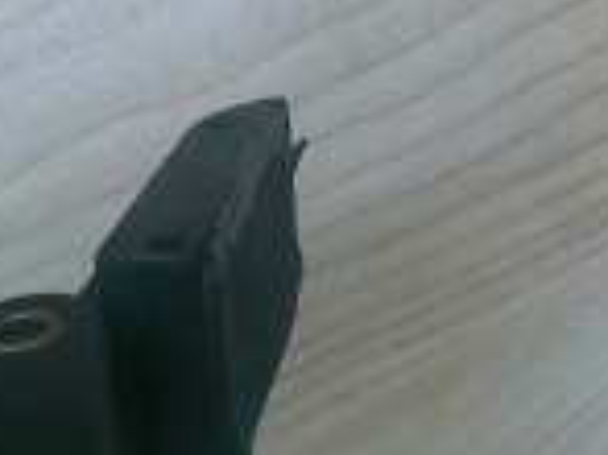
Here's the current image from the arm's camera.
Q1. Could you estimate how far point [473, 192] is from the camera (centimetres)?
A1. 17.4 centimetres

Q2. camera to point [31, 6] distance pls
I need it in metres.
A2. 0.187 metres

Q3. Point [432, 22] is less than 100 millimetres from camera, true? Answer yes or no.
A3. no

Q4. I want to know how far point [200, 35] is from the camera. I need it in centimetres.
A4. 18.3 centimetres

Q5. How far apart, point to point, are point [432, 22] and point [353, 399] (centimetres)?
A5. 7.6 centimetres

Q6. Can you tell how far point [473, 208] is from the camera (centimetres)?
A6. 17.4 centimetres

